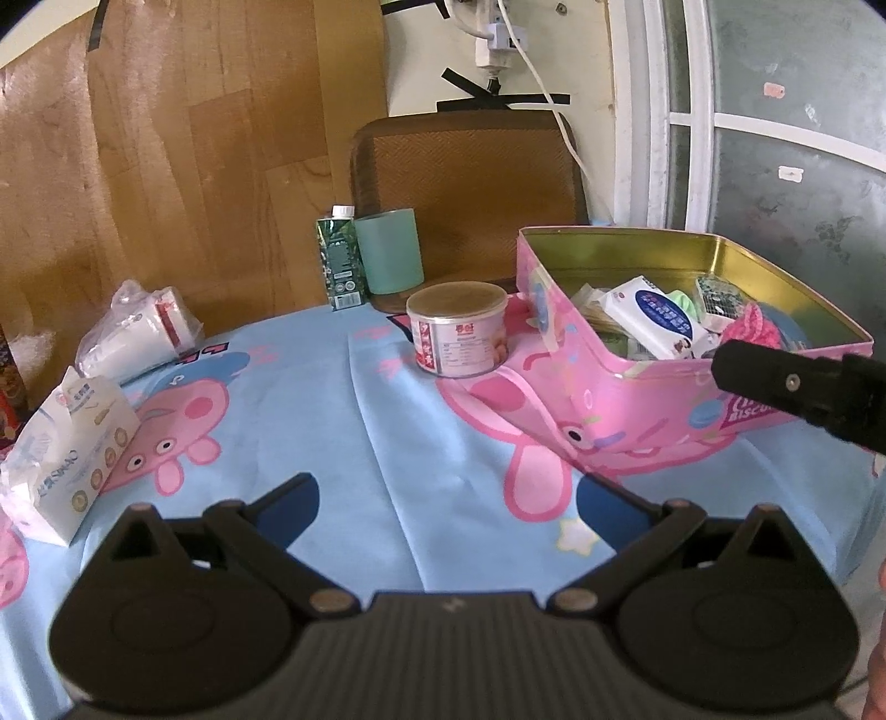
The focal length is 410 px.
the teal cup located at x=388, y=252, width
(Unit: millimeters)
72 mm.
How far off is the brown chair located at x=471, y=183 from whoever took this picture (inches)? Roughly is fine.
20 in.
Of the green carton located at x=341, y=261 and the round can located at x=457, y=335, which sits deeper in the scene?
The green carton.
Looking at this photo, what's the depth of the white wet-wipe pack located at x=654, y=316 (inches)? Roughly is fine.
12 in.
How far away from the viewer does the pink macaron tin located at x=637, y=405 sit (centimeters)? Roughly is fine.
22 cm.
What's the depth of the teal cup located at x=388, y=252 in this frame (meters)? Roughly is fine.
0.47 m.
